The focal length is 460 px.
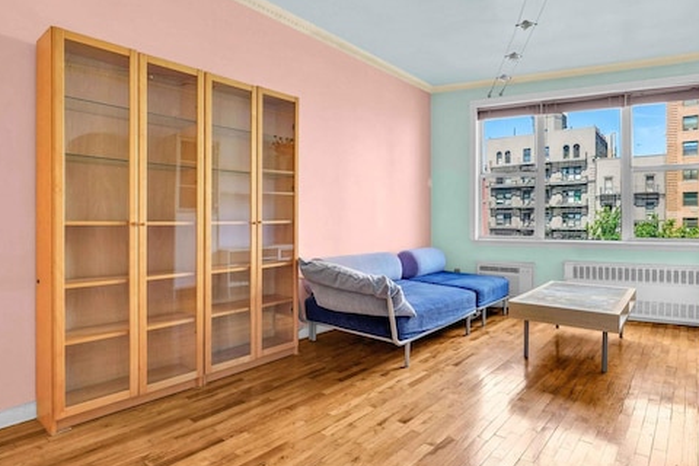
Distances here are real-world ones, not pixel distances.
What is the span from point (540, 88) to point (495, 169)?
110 cm

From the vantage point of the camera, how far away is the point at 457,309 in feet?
13.5

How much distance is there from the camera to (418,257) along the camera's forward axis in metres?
5.33

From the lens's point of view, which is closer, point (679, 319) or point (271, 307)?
point (271, 307)

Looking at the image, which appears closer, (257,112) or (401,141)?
(257,112)

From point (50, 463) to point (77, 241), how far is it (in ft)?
3.70

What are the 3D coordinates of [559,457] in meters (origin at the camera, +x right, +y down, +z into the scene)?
(1.00, 1.07, 2.14)

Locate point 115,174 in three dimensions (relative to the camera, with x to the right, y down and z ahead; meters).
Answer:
(-1.37, -0.35, 2.75)

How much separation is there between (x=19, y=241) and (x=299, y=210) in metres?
2.12

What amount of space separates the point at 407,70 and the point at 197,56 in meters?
2.76

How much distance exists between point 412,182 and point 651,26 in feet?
9.46

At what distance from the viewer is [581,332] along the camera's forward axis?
4428mm

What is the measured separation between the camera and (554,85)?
5333mm

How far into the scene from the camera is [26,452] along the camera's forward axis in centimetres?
227

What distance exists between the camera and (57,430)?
8.06ft

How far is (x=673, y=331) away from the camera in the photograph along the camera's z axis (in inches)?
176

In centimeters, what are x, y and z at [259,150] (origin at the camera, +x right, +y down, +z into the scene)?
(-67, -62, 348)

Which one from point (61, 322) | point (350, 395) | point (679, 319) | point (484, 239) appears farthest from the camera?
point (484, 239)

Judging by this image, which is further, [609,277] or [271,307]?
[609,277]

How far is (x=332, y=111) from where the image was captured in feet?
15.1

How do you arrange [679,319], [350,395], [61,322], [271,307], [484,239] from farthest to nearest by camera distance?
[484,239] → [679,319] → [271,307] → [350,395] → [61,322]

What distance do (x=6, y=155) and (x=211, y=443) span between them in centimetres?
187

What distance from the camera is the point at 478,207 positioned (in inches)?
233
